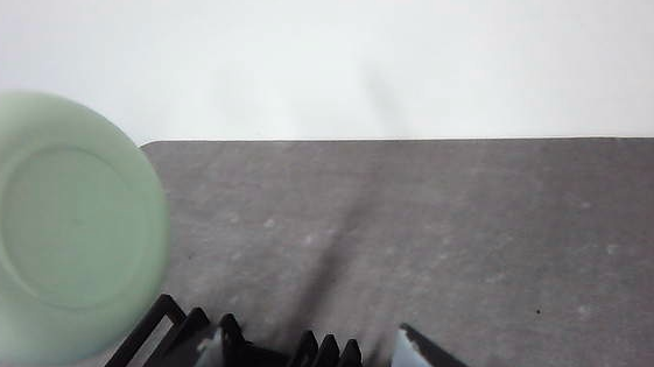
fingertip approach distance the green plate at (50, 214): 0.187 m
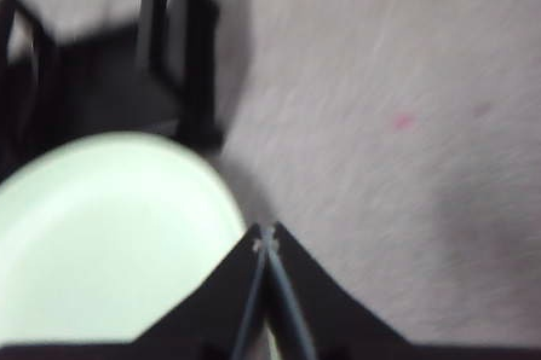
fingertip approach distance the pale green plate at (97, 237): 0.157 m
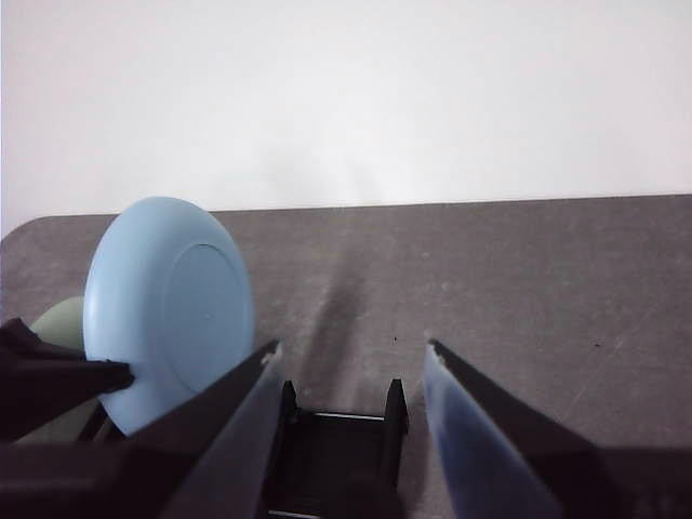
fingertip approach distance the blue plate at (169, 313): 0.178 m
